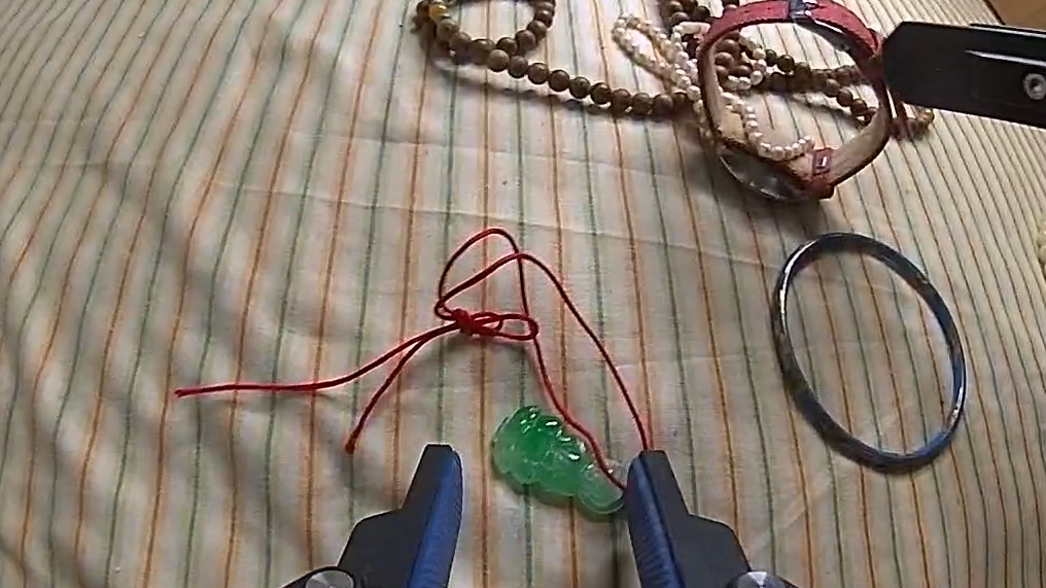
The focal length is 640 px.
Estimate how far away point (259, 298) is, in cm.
14.0
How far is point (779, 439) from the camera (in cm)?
14.5
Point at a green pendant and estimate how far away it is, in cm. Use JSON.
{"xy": [538, 453], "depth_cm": 13.5}
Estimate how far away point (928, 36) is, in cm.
10.9
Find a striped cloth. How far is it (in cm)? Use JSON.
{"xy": [75, 169], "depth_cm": 14.7}
